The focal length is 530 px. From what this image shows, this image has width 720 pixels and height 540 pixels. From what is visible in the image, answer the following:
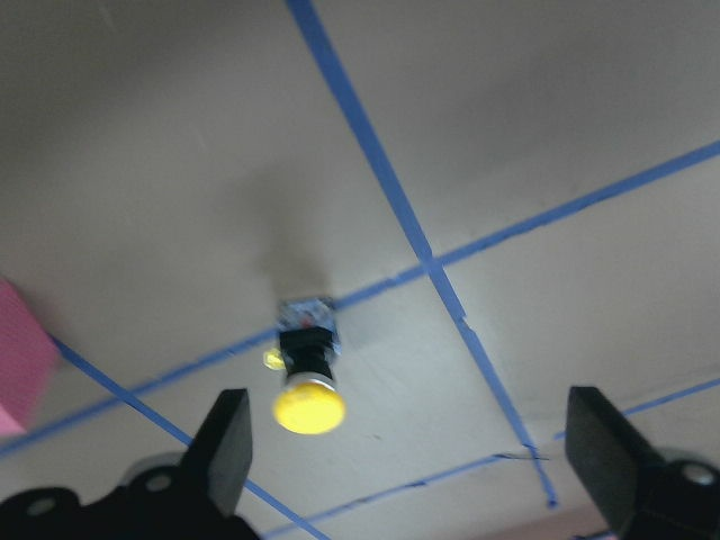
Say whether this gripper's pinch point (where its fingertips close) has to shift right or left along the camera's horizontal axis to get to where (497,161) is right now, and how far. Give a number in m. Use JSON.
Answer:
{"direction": "right", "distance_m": 0.058}

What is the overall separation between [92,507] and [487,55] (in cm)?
23.2

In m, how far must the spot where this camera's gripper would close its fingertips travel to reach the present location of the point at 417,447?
0.324

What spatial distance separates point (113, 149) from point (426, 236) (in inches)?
6.82

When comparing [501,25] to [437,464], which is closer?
[501,25]

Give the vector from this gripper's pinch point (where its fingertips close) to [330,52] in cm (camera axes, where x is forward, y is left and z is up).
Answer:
(7.9, 2.9, 13.7)

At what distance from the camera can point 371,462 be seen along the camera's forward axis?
468 millimetres

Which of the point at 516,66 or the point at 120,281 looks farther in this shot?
the point at 120,281

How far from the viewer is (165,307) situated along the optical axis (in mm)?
327

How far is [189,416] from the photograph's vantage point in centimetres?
40.0

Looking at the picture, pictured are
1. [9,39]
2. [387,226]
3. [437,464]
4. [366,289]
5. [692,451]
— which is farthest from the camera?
[692,451]

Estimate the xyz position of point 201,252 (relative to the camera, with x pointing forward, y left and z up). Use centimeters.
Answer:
(30.3, 9.6, 0.9)

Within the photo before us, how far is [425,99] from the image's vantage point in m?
0.256

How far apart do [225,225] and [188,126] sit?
6.0 centimetres

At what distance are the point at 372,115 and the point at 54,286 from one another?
21.2 cm

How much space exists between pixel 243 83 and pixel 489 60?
11.5cm

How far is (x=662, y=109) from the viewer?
272mm

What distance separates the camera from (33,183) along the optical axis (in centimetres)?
26.6

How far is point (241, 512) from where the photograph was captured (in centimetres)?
50.1

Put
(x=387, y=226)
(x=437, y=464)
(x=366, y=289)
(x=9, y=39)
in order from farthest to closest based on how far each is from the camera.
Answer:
(x=437, y=464) > (x=366, y=289) > (x=387, y=226) > (x=9, y=39)

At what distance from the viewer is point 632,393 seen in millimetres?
438

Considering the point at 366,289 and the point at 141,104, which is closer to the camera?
the point at 141,104

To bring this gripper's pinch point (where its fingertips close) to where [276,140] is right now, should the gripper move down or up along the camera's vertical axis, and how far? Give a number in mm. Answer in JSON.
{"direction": "up", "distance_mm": 103}

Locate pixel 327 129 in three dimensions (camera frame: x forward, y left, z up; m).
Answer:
(0.262, 0.020, 0.069)

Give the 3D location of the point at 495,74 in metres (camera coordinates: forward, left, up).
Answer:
(0.252, -0.061, 0.093)

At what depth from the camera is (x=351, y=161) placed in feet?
0.900

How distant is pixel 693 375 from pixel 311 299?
0.324 m
